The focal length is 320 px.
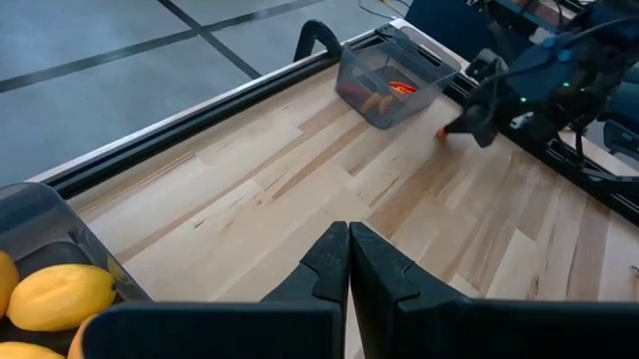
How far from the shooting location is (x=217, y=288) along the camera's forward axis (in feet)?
1.052

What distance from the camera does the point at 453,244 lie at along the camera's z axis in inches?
16.96

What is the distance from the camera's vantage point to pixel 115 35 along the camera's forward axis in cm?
182.6

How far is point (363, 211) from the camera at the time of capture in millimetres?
424

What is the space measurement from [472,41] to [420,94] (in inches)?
46.77

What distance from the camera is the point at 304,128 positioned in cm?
48.7

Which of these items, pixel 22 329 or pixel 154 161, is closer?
pixel 22 329

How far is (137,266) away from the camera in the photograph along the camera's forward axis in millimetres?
313

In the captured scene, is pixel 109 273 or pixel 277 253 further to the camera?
pixel 277 253

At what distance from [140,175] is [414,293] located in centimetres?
38.5

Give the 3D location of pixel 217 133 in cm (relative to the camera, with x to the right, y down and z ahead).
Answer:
(-14.1, -6.6, 43.7)

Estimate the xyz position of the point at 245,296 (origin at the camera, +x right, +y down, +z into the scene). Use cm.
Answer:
(-7.7, 11.5, 32.3)

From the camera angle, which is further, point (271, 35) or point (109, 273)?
point (271, 35)

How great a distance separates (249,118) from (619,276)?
0.595 m

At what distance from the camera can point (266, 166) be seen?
426mm

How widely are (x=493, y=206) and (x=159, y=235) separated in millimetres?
462

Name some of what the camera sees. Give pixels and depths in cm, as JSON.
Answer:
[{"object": "lemon-like fruit", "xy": [58, 295], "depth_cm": 24.1}]

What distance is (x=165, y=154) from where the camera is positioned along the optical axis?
0.396 m
